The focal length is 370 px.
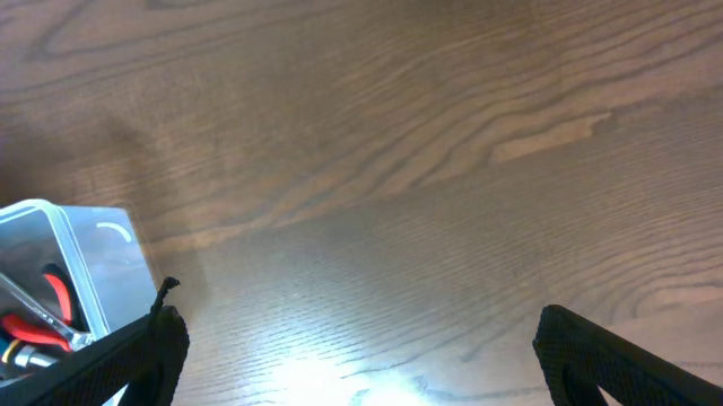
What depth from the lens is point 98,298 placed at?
28.9cm

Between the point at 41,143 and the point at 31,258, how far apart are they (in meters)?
0.122

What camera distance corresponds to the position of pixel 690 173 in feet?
1.118

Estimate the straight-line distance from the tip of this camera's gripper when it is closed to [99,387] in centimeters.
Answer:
5.5

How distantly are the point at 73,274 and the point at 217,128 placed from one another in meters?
0.177

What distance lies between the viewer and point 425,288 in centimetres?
36.0

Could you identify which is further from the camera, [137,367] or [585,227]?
[585,227]

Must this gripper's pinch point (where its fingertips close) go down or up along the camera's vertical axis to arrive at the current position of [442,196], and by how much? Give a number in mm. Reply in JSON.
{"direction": "up", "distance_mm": 39}

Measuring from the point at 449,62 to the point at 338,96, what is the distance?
0.112 m

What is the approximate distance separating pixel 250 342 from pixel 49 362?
208 mm

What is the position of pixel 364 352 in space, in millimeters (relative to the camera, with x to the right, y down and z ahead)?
(6, 151, 366)

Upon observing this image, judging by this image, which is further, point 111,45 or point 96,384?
point 111,45

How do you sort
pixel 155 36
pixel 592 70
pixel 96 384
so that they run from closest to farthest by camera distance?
1. pixel 96 384
2. pixel 592 70
3. pixel 155 36

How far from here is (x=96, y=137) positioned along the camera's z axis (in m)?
0.379

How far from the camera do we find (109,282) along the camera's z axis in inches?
12.16

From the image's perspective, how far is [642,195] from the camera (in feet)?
1.130

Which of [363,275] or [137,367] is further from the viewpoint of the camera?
[363,275]

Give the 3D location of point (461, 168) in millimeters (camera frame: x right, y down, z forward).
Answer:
(100, -32, 355)

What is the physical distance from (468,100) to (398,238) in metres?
0.150

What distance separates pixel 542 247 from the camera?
35.2 cm

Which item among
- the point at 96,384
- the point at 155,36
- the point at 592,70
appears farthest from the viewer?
the point at 155,36

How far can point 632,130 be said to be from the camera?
0.344 metres

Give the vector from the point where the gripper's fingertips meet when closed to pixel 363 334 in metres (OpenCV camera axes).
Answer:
(0.005, 0.098, 0.271)

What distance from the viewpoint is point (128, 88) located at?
0.375m

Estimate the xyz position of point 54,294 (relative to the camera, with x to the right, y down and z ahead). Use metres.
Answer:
(-0.320, 0.099, 0.383)

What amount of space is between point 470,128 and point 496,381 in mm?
250

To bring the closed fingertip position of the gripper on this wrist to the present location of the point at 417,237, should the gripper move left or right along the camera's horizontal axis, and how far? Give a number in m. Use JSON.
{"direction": "right", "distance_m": 0.058}
